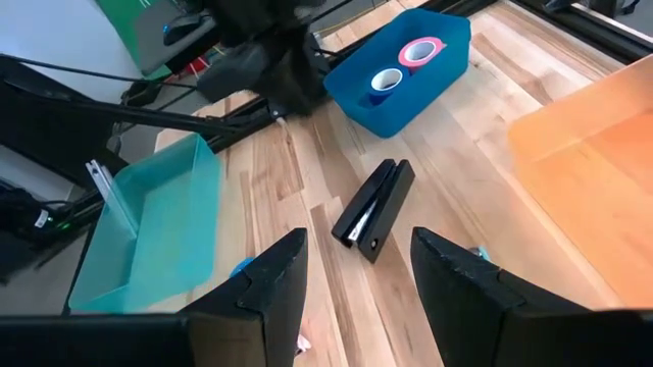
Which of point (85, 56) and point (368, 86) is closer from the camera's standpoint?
point (368, 86)

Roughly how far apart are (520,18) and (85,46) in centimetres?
346.0

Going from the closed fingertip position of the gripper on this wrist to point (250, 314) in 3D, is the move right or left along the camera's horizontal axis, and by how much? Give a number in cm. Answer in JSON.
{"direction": "left", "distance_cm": 2.5}

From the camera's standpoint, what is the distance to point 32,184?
2.378m

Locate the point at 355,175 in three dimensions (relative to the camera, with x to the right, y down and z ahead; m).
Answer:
(0.031, -0.011, 0.446)

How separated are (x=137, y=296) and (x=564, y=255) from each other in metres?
0.497

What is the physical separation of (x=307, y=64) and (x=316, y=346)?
290 mm

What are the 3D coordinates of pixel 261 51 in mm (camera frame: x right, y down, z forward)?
(-55, -103, 256)

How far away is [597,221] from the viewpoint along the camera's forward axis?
0.295 metres

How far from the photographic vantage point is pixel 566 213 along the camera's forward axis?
0.310 metres

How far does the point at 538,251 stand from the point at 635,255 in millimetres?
68

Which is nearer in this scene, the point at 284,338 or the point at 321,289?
the point at 284,338

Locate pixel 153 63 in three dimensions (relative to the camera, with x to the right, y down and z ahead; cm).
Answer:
(-47.6, -32.0, 87.0)

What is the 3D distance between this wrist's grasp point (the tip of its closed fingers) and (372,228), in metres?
0.246

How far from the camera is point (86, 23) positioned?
9.053ft

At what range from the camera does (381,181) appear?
1.259ft

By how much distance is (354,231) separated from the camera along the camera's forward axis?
1.214 feet

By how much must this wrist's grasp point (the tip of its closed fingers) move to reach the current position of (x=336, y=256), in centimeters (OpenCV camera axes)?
(-0.6, 6.6, 27.8)

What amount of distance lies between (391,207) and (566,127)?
0.631 ft

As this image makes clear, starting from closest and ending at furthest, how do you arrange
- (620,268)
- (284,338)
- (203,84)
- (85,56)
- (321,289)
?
(284,338), (203,84), (620,268), (321,289), (85,56)

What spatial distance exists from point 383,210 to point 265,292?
30.3 cm

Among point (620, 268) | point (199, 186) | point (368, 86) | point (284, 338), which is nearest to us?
point (284, 338)

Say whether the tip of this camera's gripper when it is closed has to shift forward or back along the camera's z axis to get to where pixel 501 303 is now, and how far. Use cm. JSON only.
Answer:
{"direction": "back", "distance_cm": 4.9}

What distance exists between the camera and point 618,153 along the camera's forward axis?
1.053ft

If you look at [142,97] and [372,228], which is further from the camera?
[142,97]

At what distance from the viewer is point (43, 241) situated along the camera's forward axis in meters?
0.671

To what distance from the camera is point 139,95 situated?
3.188m
